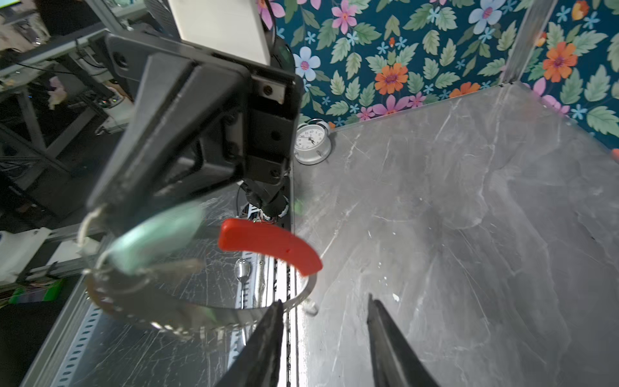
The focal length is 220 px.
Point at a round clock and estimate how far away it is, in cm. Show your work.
Position in the image: (312, 143)
Edges: (308, 121), (315, 163)
Span in pixels = √((315 - 308)² + (163 - 121)²) = 43 px
True span ≈ 13.1 cm
Distance from the camera = focal length · true span / span in pixels = 220 · 13.1 / 43 = 67.0 cm
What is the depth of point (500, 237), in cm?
41.8
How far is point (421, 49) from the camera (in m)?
0.634
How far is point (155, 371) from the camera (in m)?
0.405
